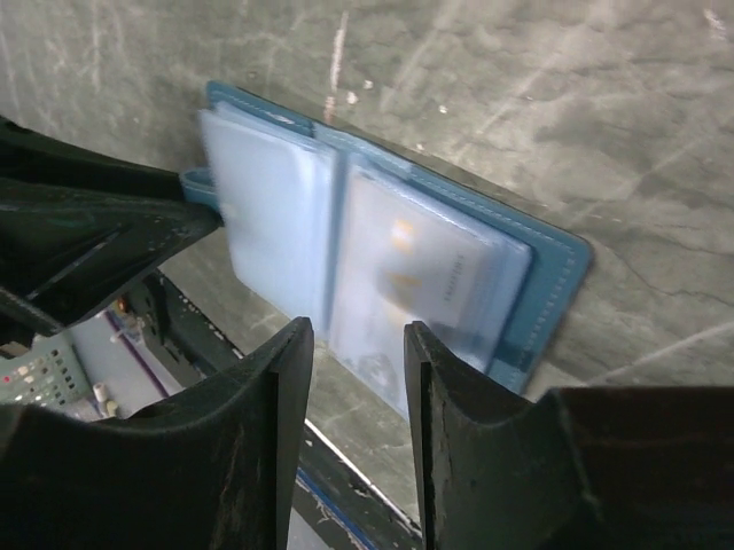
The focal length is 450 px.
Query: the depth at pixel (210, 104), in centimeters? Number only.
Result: 20
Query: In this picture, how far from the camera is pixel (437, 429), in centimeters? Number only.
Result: 8
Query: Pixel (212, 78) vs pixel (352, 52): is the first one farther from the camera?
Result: Yep.
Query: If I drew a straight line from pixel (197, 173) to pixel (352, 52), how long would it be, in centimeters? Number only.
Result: 11
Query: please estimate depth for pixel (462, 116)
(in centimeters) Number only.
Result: 13
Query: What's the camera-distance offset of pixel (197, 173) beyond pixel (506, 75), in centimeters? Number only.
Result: 10
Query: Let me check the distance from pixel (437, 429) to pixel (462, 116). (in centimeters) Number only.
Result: 9
